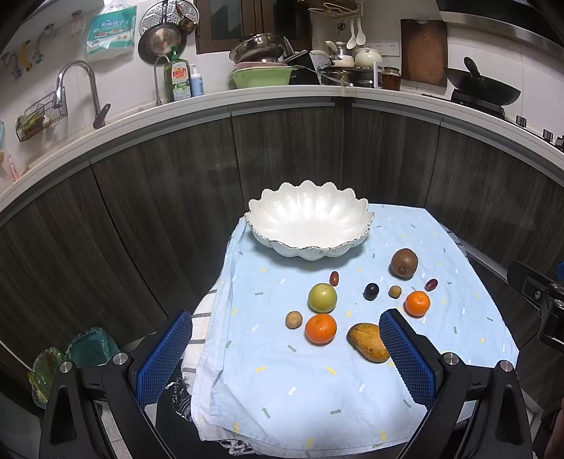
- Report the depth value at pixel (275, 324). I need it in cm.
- 34.2 cm
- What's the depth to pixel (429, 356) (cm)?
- 6.3 cm
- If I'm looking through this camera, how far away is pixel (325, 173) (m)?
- 0.865 m
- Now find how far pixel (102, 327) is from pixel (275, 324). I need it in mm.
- 698 mm
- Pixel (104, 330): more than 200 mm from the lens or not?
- yes
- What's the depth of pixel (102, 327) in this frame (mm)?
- 570 mm
